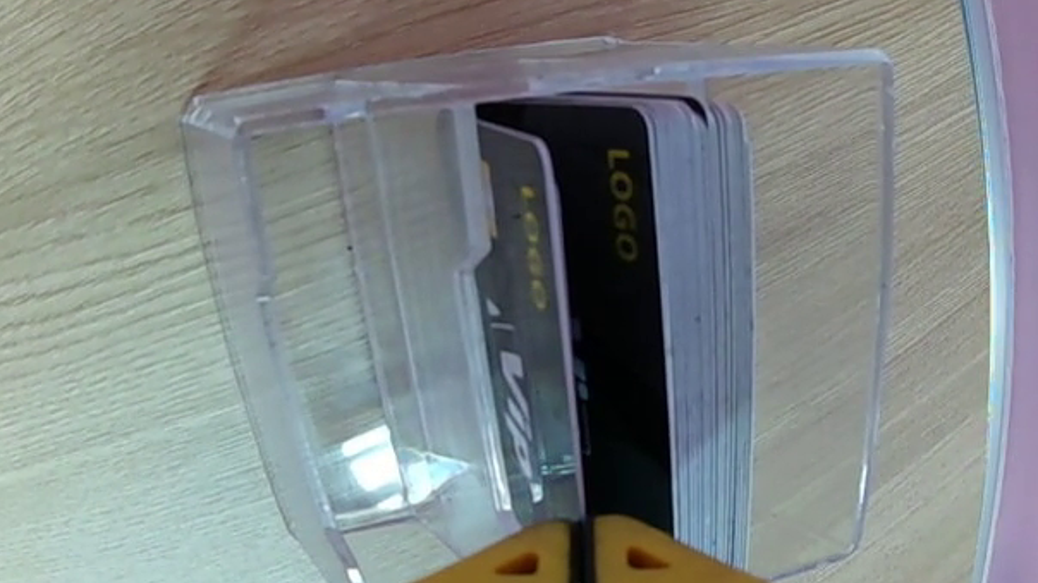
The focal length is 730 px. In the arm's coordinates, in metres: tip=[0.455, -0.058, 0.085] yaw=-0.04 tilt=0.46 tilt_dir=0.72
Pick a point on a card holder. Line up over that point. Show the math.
Card holder: pixel (337, 186)
Spot straight below the gripper: (558, 498)
Offset right in the picture ≈ -0.027 m
Offset up in the picture ≈ 0.040 m
Picture right, in the arm's axes = (cos(yaw), sin(yaw)) = (cos(-0.04), sin(-0.04)) = (0.999, -0.040)
Picture up, in the arm's axes = (-sin(yaw), cos(yaw)) = (0.040, 0.999)
Move = offset right × picture right + offset up × picture up = -0.027 × (0.999, -0.040) + 0.040 × (0.040, 0.999) = (-0.025, 0.041) m
Target = tip + move = (0.455, -0.058) + (-0.025, 0.041) = (0.430, -0.017) m
Length of the move = √((-0.025)² + 0.041²) = 0.048 m
Lined up already (within 0.02 m)? 0.048 ≥ 0.02, so no
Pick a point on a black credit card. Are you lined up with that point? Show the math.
Black credit card: pixel (600, 143)
Spot straight below the gripper: (558, 498)
Offset right in the picture ≈ 0.005 m
Offset up in the picture ≈ 0.053 m
Picture right, in the arm's axes = (cos(yaw), sin(yaw)) = (cos(-0.04), sin(-0.04)) = (0.999, -0.040)
Picture up, in the arm's axes = (-sin(yaw), cos(yaw)) = (0.040, 0.999)
Move = offset right × picture right + offset up × picture up = 0.005 × (0.999, -0.040) + 0.053 × (0.040, 0.999) = (0.007, 0.053) m
Target = tip + move = (0.455, -0.058) + (0.007, 0.053) = (0.462, -0.005) m
Length of the move = √(0.007² + 0.053²) = 0.053 m
Lined up (within 0.02 m)? 0.053 ≥ 0.02, so no
